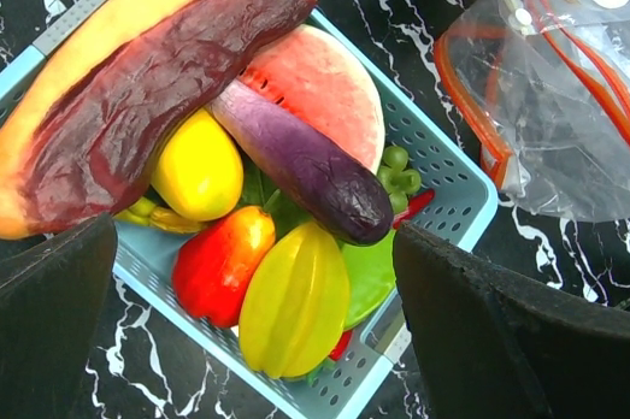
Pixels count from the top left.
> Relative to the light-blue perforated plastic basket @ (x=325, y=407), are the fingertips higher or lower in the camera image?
Higher.
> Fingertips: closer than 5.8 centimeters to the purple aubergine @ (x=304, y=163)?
No.
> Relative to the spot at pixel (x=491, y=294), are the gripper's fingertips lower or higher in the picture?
Higher.
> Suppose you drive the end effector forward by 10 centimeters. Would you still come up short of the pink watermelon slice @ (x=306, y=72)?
Yes.
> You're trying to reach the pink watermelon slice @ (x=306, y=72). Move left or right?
right
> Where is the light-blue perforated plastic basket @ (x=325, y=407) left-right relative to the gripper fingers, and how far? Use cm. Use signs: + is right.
+4.6
